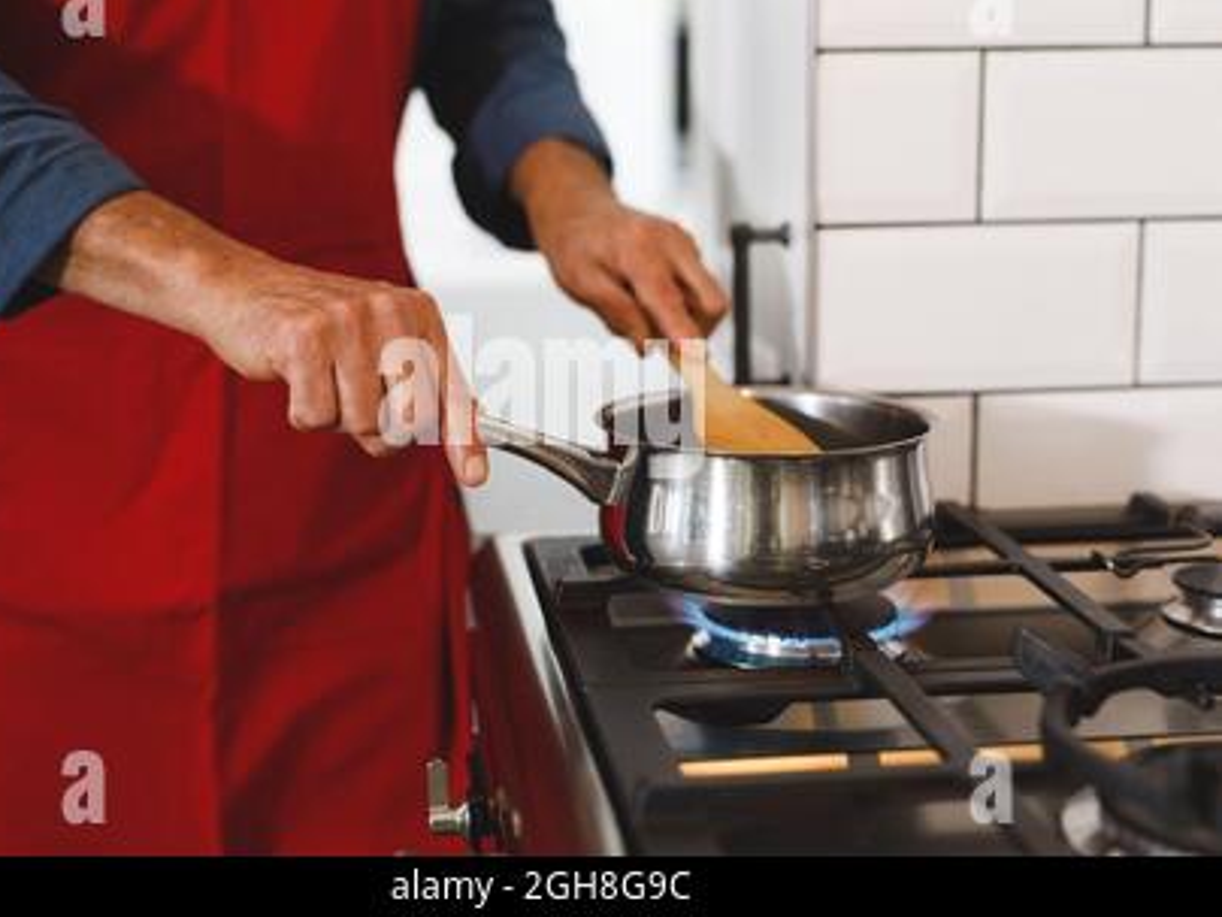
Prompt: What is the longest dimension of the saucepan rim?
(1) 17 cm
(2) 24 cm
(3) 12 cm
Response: 1

